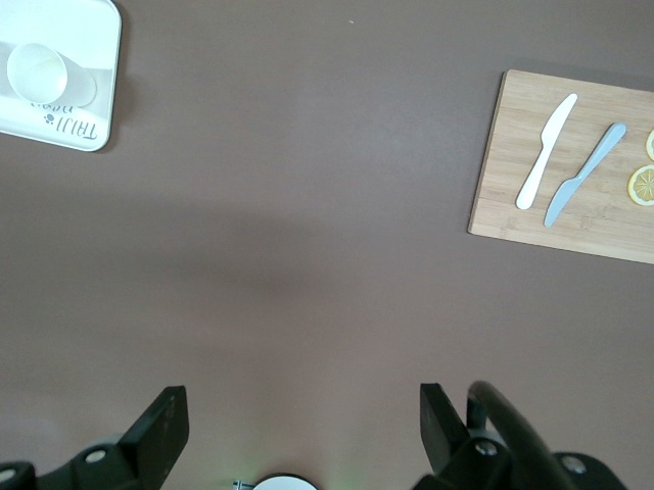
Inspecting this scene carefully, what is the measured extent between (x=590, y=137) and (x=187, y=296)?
0.658 meters

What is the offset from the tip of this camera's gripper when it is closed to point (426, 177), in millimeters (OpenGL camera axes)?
(158, 165, -433)

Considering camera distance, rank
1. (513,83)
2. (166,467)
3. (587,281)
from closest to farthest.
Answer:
(166,467) < (513,83) < (587,281)

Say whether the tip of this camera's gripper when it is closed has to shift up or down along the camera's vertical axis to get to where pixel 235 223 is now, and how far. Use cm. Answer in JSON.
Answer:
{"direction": "up", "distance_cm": 9.7}

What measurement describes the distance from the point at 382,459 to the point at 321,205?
45.6cm

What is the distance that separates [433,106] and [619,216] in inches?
12.83

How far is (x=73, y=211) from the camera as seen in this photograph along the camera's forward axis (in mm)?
621

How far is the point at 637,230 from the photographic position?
59.2cm

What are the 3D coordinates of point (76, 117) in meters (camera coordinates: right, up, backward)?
(-0.382, 0.195, -0.591)

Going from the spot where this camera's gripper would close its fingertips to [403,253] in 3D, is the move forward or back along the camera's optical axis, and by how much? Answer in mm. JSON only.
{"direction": "forward", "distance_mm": 455}

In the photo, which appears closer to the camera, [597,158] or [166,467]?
[166,467]

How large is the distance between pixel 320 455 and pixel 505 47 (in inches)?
28.20

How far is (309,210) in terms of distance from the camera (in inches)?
24.04

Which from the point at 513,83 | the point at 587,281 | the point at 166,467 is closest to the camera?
the point at 166,467

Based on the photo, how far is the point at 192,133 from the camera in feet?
1.947

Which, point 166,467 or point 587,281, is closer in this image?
point 166,467

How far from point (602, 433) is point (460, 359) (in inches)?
11.10

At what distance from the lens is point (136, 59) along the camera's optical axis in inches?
22.68

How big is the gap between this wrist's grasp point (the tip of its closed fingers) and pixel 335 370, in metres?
0.516

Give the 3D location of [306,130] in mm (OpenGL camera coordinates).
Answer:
(-34, 174, -589)

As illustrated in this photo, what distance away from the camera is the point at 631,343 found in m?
0.634

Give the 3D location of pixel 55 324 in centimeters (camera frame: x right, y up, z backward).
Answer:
(-45.9, -13.0, -65.7)

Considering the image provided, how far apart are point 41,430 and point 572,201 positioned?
964mm

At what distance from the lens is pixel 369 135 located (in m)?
0.587

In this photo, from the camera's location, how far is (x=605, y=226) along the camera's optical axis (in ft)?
1.940

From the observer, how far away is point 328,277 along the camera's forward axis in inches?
24.76

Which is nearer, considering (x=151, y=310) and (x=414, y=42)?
(x=414, y=42)
